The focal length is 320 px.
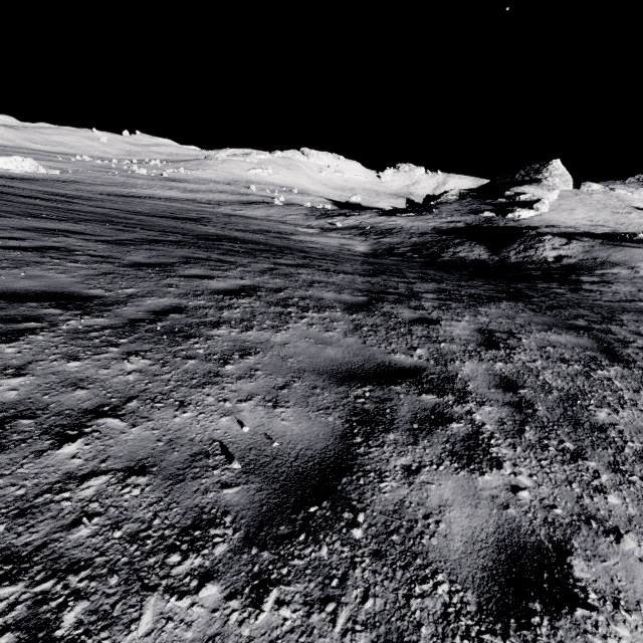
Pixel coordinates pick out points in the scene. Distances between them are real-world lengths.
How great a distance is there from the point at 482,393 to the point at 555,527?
1.52 metres

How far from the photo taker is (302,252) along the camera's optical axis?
1320 cm

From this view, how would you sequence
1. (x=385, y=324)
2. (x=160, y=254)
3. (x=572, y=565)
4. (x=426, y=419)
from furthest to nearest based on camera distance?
1. (x=160, y=254)
2. (x=385, y=324)
3. (x=426, y=419)
4. (x=572, y=565)

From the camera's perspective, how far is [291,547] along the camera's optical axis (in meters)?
1.54

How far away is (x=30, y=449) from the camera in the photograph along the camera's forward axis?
181cm

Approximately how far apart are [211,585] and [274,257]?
9.28 meters

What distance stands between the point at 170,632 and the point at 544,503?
84.2 inches

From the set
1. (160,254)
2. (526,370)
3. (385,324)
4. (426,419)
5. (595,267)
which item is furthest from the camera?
(595,267)

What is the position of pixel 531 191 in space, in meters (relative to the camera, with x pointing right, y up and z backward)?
(38.16, 23.59, -58.28)

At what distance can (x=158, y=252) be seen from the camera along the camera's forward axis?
7516 mm

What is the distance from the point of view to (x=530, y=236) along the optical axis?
1097 inches

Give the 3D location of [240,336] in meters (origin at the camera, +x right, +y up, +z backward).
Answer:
(-0.94, -0.17, -3.72)

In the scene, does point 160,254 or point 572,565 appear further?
point 160,254

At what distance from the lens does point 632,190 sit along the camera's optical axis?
6278cm

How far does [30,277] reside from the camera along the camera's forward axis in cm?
444

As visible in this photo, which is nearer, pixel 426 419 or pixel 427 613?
pixel 427 613

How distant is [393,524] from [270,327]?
2813 millimetres

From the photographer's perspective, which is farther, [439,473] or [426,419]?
[426,419]

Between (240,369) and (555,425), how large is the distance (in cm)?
293

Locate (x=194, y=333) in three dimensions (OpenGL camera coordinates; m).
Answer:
(-1.42, -0.13, -3.60)

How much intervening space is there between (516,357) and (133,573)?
15.4 ft

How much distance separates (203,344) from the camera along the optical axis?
3.37 m

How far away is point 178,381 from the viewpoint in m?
2.66
